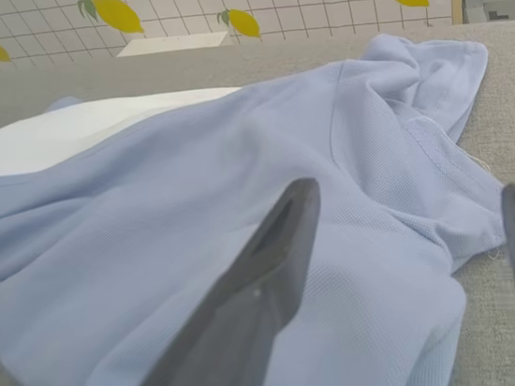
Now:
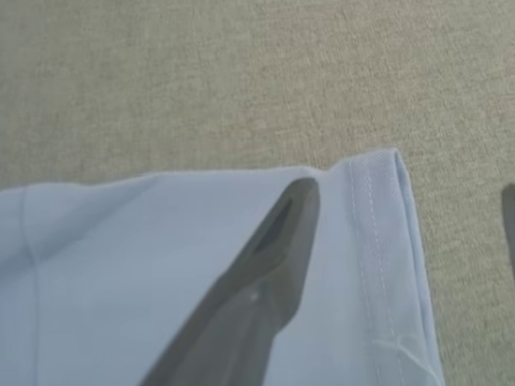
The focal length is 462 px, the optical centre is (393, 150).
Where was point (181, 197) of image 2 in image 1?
hidden
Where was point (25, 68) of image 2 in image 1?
hidden
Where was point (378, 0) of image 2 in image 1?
out of view
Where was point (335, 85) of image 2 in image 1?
out of view
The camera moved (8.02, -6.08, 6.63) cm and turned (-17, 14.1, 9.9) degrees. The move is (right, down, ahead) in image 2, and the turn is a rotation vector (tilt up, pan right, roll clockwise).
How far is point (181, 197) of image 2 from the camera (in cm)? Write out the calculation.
Match in image 1: hidden, so can't triangulate
Depth ≈ 17.0 cm
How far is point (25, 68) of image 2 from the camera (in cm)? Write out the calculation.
Match in image 1: hidden, so can't triangulate
Depth ≈ 20.3 cm
